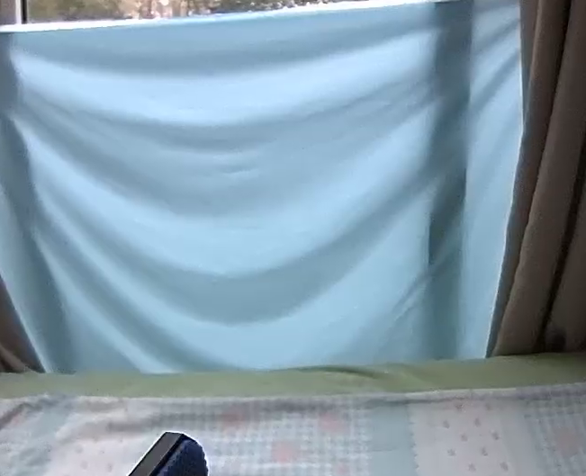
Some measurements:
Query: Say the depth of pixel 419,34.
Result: 98.0 cm
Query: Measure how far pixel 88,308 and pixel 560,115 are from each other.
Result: 104.6 cm
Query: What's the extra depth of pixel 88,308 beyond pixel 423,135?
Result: 18.2 cm
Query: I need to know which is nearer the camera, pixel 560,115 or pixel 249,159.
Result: Pixel 560,115
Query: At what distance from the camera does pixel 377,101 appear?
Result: 102.1 cm
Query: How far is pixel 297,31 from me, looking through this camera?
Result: 101.5 cm
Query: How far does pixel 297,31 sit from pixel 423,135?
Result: 31.7 cm
